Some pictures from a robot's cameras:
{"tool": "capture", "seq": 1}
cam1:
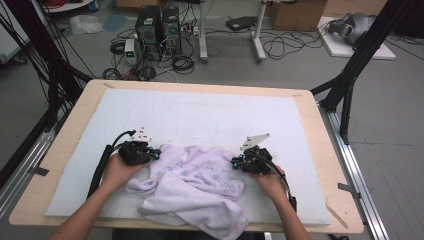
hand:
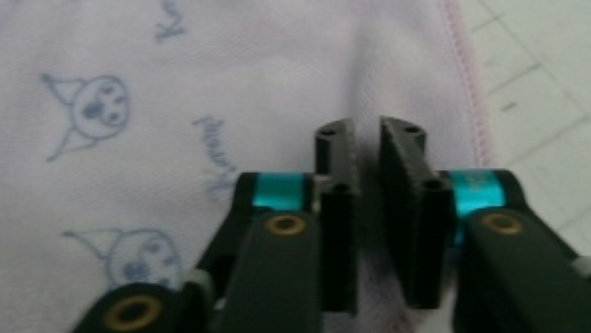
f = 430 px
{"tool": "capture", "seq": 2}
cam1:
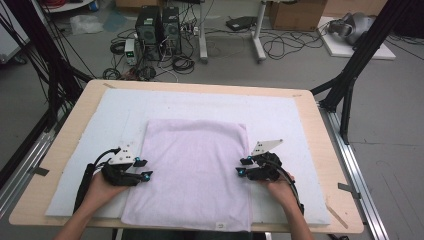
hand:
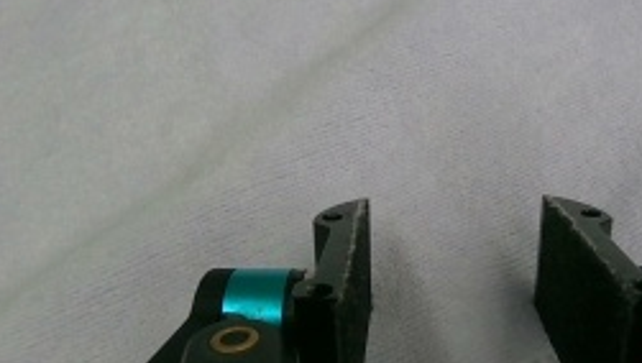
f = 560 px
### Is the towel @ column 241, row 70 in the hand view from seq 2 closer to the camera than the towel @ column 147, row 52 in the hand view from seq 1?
No

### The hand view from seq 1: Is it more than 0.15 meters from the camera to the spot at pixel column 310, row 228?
No

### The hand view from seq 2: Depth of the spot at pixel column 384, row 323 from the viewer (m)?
0.109 meters

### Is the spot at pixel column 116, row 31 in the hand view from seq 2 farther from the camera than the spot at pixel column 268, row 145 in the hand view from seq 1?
Yes

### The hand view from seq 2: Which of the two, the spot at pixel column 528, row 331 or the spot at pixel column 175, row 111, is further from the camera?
The spot at pixel column 175, row 111

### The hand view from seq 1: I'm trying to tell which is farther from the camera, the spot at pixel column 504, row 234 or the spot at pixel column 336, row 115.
The spot at pixel column 336, row 115

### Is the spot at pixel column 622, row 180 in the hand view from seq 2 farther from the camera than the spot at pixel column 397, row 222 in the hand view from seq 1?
Yes

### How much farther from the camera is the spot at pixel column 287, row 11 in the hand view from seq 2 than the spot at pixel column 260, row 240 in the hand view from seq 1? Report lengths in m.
0.098 meters

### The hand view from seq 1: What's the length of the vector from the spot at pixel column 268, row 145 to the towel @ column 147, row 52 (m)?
0.045 meters

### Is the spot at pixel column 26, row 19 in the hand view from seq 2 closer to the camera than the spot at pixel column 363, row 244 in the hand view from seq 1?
No

